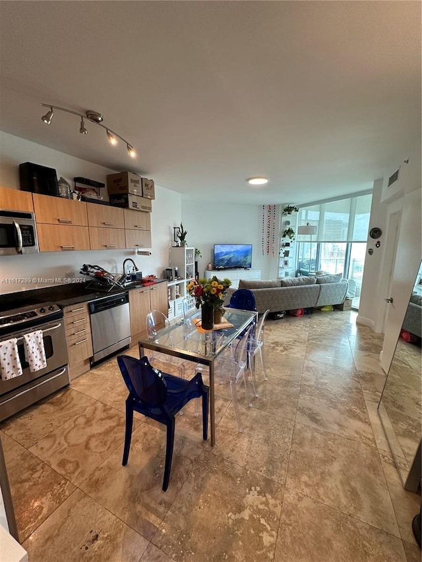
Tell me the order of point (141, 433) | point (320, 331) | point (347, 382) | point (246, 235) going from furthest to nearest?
point (246, 235) → point (320, 331) → point (347, 382) → point (141, 433)

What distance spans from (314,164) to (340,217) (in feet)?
10.1

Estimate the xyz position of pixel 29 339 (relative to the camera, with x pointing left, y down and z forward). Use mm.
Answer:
(1637, 529, 2004)

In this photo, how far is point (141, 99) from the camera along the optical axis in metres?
1.69

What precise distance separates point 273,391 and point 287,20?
2.83 metres

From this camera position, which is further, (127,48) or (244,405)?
(244,405)

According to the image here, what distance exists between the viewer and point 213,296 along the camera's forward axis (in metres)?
2.07

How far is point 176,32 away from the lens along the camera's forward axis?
1.16m

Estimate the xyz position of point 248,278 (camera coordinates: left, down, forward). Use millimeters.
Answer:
(-1168, -83, 6969)

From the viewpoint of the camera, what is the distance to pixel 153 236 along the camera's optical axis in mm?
4398

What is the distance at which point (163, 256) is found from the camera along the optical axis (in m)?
4.75

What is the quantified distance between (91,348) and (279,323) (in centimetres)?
326

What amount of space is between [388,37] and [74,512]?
10.6 feet

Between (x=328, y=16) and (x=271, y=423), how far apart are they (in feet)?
8.90

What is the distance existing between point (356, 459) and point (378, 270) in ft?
11.0

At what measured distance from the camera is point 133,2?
1.01m

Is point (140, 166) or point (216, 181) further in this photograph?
point (216, 181)

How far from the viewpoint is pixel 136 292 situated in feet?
11.0

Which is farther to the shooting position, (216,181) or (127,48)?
(216,181)

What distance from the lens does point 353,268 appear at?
5531mm

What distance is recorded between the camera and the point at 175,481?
1515 millimetres

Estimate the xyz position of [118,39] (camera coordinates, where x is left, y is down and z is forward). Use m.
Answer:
(0.50, -1.30, 1.20)

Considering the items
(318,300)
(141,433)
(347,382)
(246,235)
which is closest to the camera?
(141,433)
